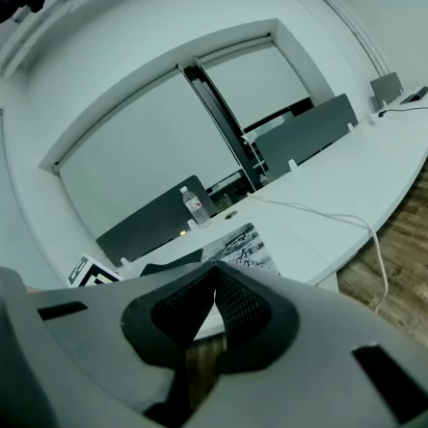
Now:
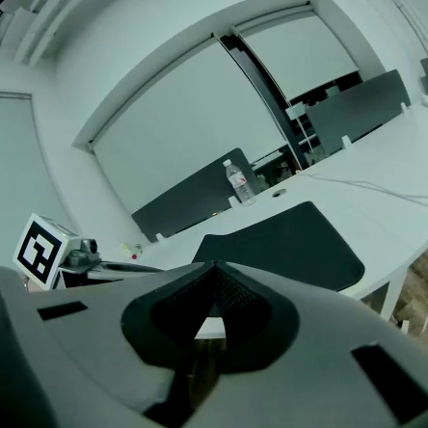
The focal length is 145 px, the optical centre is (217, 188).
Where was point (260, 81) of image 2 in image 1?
[218, 111]
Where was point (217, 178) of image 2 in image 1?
[176, 203]
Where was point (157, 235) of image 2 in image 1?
[122, 260]
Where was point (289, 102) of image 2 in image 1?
[243, 130]
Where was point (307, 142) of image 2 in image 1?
[260, 166]
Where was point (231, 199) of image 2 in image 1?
[190, 221]
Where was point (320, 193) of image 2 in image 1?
[261, 214]
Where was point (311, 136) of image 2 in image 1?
[263, 161]
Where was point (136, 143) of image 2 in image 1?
[101, 167]
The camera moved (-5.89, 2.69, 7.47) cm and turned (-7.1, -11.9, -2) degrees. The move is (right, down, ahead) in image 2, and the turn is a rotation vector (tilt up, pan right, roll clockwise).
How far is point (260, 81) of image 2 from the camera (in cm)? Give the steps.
Same point in image 1: (218, 111)
Lens distortion: too large to triangulate
Depth: about 78.3 cm
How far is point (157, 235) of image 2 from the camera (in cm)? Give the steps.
Same point in image 1: (122, 260)
Lens distortion: too large to triangulate
Depth: about 86.9 cm
